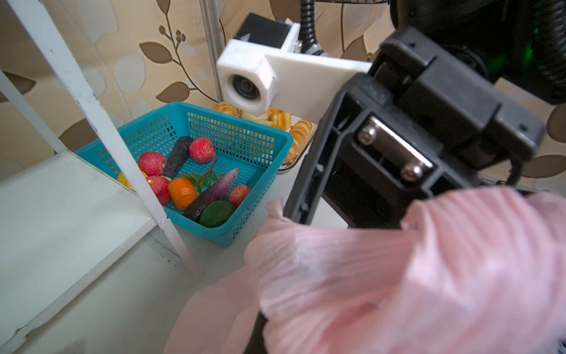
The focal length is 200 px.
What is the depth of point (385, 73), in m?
0.084
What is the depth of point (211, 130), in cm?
50.0
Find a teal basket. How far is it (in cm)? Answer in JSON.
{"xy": [252, 146], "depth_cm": 46.8}
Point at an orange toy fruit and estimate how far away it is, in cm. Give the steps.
Position in the image: (181, 188)
Endpoints: (176, 178), (189, 204)
Size in the image = √((189 - 176)² + (204 - 178)²) = 29 px
Physical size ≈ 5.3 cm
Depth = focal length · physical size / size in the image = 200 · 5.3 / 29 = 36.6 cm
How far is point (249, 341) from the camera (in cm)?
6.1
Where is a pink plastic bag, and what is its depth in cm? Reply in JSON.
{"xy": [452, 284], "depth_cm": 4.8}
